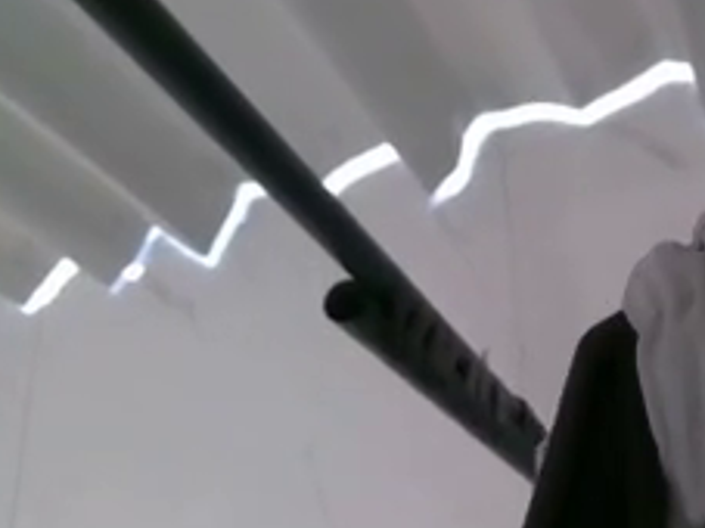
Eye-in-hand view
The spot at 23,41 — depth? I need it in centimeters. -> About 137.8 cm from the camera.
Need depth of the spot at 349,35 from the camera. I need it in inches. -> About 51.7 in.
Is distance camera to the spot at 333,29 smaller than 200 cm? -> yes
